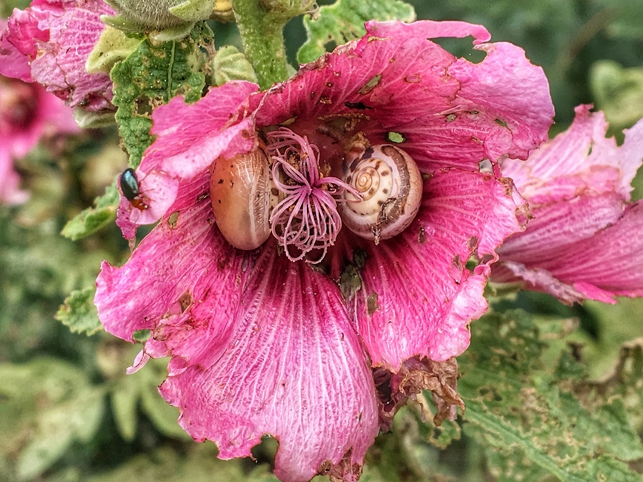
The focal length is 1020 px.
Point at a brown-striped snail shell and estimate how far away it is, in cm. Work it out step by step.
Location: (242, 198)
Edge pixels: (240, 154), (244, 248)
Span in the image = sqrt((244 - 240)^2 + (248 - 154)^2) = 94 px
Physical span ≈ 1.5 cm
Depth = focal length * physical span / span in the image = 1020 * 1.5 / 94 = 16.3 cm
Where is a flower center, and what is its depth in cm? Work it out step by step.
Location: (302, 196)
Edge pixels: (289, 130), (316, 262)
Span in the image = sqrt((316 - 289)^2 + (262 - 130)^2) = 135 px
Physical span ≈ 2.4 cm
Depth = focal length * physical span / span in the image = 1020 * 2.4 / 135 = 18.1 cm
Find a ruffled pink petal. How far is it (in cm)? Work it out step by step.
Location: (427, 85)
Edge pixels: (255, 98), (551, 105)
Span in the image = sqrt((551 - 255)^2 + (105 - 98)^2) = 296 px
Physical span ≈ 4.7 cm
Depth = focal length * physical span / span in the image = 1020 * 4.7 / 296 = 16.2 cm
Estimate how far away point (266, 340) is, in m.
0.173
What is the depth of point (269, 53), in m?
0.174
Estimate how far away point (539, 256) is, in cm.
19.1
